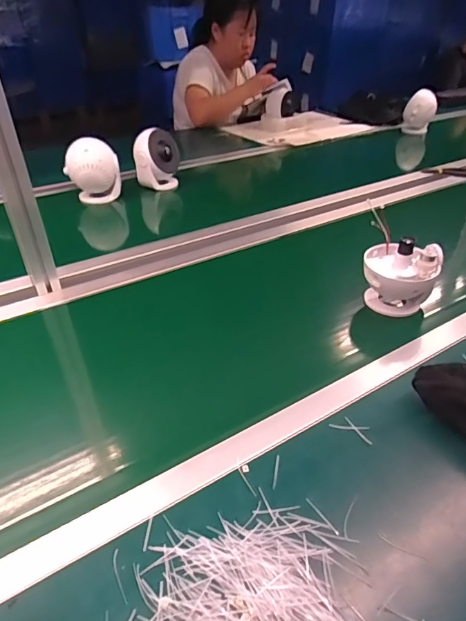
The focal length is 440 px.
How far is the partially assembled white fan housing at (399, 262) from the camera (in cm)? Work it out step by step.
Edges: (370, 201), (370, 310)
True span: about 17.6 cm
Apparent span = 310 - 201 = 109 px
Depth = focal length * true span / apparent span = 440 * 17.6 / 109 = 71.0 cm
